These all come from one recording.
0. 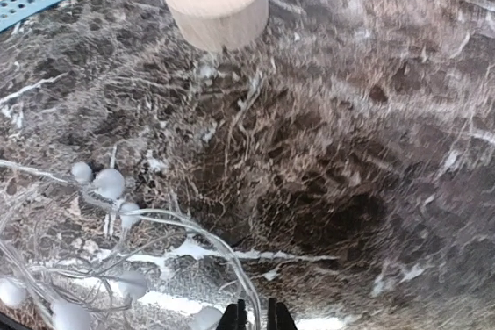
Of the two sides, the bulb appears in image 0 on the left.
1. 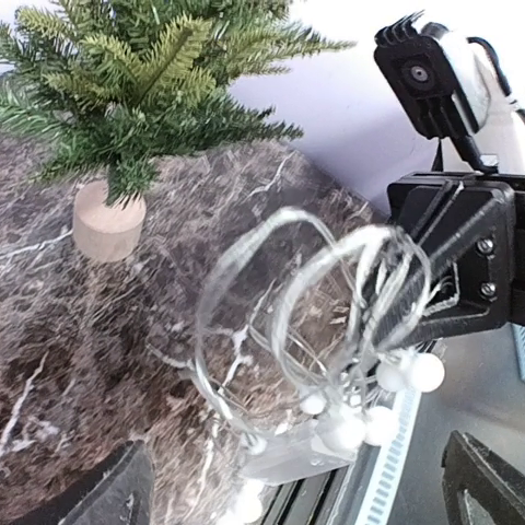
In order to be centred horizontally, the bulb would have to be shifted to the left.
